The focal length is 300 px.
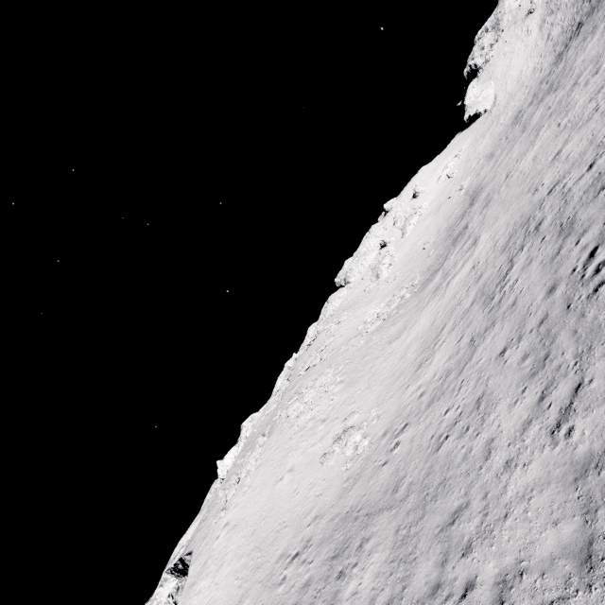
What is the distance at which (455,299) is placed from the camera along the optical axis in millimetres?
22469

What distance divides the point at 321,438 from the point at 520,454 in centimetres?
1767

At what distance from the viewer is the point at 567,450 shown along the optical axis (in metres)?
7.44

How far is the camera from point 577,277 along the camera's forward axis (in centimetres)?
1132

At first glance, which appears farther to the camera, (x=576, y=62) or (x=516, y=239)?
(x=576, y=62)

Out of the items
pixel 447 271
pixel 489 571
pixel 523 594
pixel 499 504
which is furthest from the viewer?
pixel 447 271

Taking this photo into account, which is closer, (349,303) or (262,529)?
(262,529)

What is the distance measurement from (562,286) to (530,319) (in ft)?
5.35

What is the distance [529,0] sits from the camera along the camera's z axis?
67688 mm

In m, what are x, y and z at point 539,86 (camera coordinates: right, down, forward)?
(38.26, -34.90, 48.88)

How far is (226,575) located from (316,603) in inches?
500

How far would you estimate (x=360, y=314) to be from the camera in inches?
1844

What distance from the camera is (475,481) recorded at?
9445 mm

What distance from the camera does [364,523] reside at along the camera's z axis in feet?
43.6

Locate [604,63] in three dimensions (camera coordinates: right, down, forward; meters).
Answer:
(27.32, -21.59, 27.36)

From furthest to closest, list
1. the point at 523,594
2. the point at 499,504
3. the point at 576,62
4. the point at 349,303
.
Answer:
1. the point at 349,303
2. the point at 576,62
3. the point at 499,504
4. the point at 523,594

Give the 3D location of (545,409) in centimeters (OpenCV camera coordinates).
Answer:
(712, 314, 884)

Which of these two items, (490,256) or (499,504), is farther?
(490,256)

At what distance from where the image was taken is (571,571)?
576 centimetres

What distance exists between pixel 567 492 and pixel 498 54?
104 meters

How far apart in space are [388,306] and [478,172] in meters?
34.7

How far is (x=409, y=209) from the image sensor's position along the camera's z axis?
75.6 m

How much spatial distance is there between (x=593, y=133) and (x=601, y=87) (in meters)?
10.1
